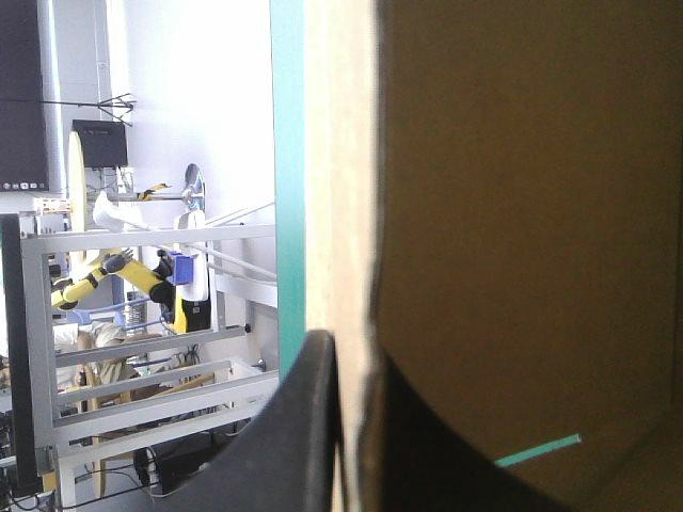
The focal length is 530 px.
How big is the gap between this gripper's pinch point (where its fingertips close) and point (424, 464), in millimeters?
54

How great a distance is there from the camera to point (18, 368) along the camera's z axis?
111.7 cm

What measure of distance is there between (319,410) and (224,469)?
0.064 feet

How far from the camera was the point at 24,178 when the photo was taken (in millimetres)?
3769

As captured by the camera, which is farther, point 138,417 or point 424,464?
point 138,417

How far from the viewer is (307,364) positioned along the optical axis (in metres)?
0.098

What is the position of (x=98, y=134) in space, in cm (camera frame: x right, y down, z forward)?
(-180.2, -71.9, 401.9)

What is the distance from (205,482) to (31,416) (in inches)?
51.02

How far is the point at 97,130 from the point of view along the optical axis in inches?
158.29

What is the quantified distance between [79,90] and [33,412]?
11.215 feet

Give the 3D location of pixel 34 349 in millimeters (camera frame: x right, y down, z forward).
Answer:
(-645, 255, 1137)

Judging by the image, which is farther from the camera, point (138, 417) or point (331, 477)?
point (138, 417)

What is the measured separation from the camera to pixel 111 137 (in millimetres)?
4076

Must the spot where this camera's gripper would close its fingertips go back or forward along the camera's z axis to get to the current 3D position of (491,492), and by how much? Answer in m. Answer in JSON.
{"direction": "back", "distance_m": 0.060}

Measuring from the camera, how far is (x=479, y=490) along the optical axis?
6.1cm

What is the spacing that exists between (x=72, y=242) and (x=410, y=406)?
1.311m

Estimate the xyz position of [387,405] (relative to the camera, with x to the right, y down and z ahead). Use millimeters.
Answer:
(8, 28, 83)

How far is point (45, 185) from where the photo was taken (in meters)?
3.856

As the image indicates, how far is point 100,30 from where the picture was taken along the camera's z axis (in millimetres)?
4064

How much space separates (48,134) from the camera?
3858 mm

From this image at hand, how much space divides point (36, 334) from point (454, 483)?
127.7 centimetres

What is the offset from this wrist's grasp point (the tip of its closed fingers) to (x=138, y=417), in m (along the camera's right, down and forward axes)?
(-0.478, 0.419, 1.155)

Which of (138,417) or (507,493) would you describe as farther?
(138,417)

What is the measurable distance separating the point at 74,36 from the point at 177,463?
322.5cm
